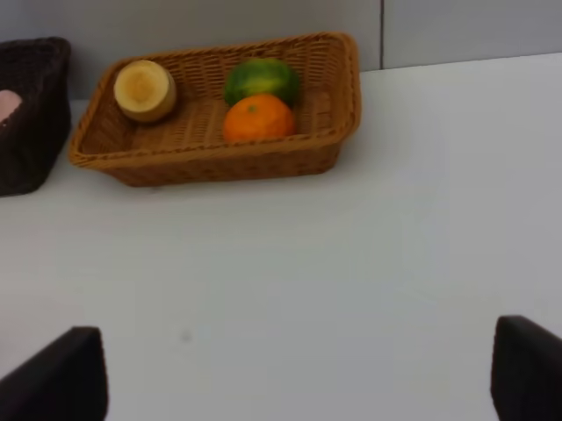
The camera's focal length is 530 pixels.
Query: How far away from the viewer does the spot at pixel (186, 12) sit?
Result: 24.1 inches
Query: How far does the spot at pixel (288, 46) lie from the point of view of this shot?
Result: 23.9 inches
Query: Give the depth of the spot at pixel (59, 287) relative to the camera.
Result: 19.4 inches
